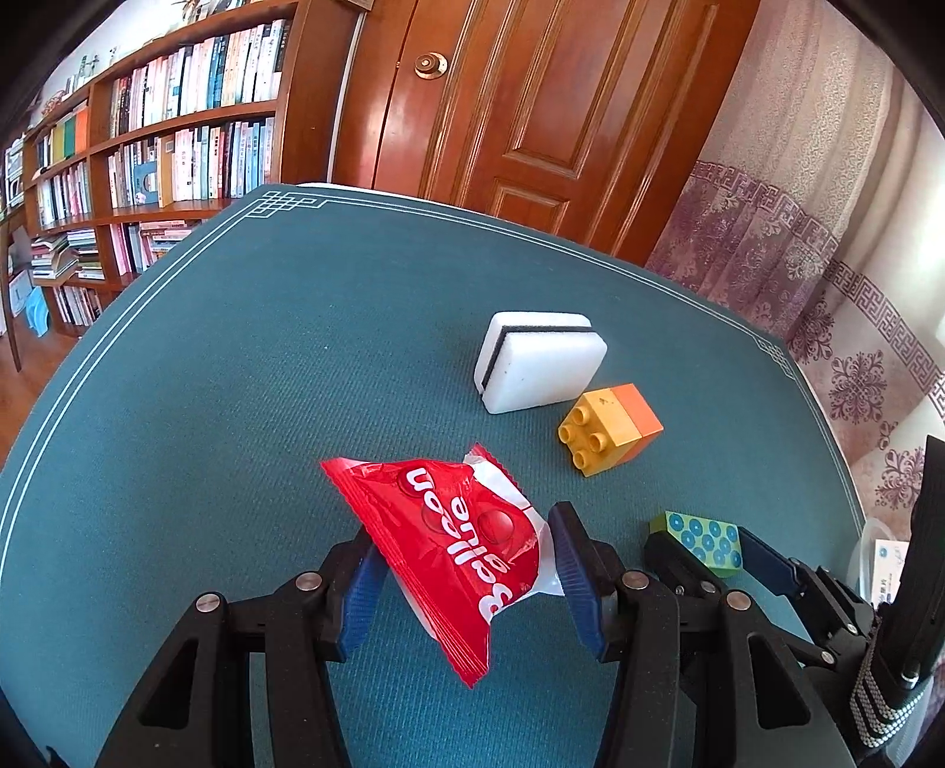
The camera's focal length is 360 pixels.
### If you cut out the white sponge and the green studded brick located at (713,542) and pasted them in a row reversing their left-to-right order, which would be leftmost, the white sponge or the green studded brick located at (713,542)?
the green studded brick

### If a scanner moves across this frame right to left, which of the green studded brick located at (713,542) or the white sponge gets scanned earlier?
the green studded brick

